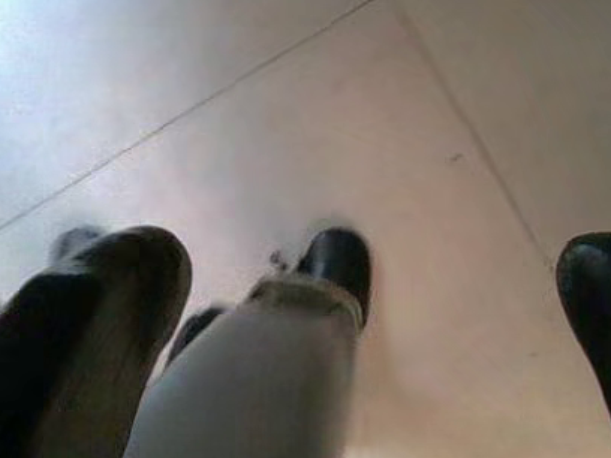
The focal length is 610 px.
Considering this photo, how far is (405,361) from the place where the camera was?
63.1cm

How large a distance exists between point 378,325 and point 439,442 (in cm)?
13.6

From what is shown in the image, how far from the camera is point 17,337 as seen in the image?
6.8 centimetres

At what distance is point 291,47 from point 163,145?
17.0 cm

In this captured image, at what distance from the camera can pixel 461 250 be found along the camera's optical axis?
61.4 centimetres

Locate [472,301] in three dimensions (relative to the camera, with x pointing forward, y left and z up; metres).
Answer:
(0.617, -0.170, -0.073)

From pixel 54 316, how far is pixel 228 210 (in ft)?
1.886

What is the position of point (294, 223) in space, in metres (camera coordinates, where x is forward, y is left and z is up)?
(0.633, 0.012, 0.006)

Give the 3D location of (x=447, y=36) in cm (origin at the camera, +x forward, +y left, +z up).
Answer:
(59.3, -14.2, 19.3)

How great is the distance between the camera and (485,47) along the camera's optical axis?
0.590 meters

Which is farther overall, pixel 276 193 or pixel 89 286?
pixel 276 193

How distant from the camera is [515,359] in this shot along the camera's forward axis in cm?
61.9

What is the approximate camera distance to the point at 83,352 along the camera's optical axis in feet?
0.224

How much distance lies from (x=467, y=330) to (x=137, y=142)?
1.302 feet

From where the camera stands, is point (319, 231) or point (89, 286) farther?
point (319, 231)

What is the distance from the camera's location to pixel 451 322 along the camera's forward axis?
622 mm

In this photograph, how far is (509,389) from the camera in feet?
2.044

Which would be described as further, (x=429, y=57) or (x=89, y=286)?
(x=429, y=57)

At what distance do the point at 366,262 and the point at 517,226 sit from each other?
157 millimetres

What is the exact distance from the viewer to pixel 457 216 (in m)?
0.611

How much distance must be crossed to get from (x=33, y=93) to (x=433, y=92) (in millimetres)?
428
